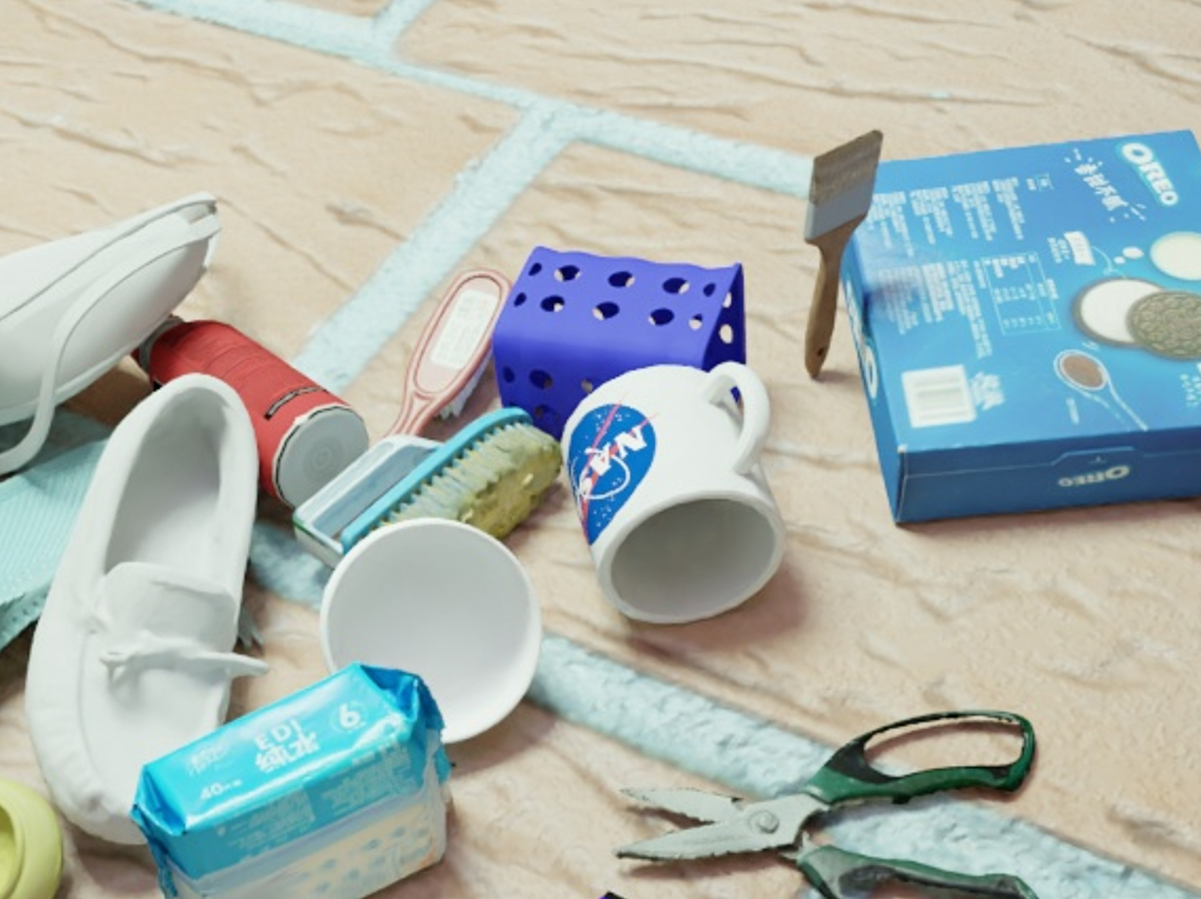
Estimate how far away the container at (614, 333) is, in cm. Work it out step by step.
Edge pixels: (490, 346), (745, 345)
Actual size ≈ 13.5 cm
Apparent size = √((745 - 490)² + (346 - 345)²) = 255 px
Focal length ≈ 1930 px
Distance = focal length · actual size / apparent size = 1930 · 13.5 / 255 = 102.2 cm
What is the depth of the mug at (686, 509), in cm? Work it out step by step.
Edge pixels: (673, 365), (673, 624)
Actual size ≈ 12.6 cm
Apparent size = 624 - 365 = 259 px
Distance = focal length · actual size / apparent size = 1930 · 12.6 / 259 = 93.9 cm
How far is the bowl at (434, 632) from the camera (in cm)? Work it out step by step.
Edge pixels: (341, 557), (532, 682)
Actual size ≈ 10.8 cm
Apparent size = √((532 - 341)² + (682 - 557)²) = 228 px
Distance = focal length · actual size / apparent size = 1930 · 10.8 / 228 = 91.4 cm
